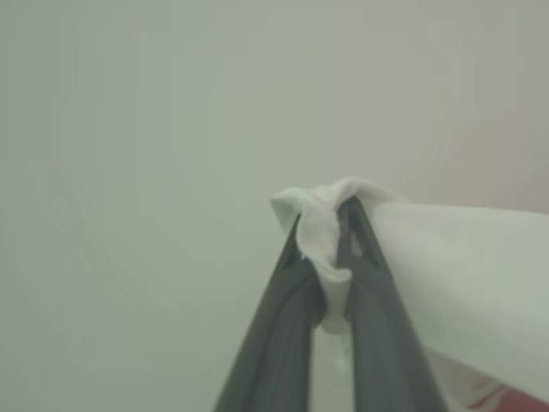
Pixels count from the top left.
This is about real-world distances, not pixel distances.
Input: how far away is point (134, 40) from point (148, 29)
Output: About 0.013 m apart.
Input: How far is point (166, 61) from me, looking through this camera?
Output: I'd estimate 0.296 m.
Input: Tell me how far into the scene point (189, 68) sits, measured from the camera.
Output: Close to 0.299 m.
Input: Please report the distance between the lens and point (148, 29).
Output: It's about 0.287 m away.
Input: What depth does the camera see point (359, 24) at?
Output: Roughly 0.288 m.
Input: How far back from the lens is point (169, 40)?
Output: 0.291 m or so.
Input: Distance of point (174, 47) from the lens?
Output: Around 0.292 m.
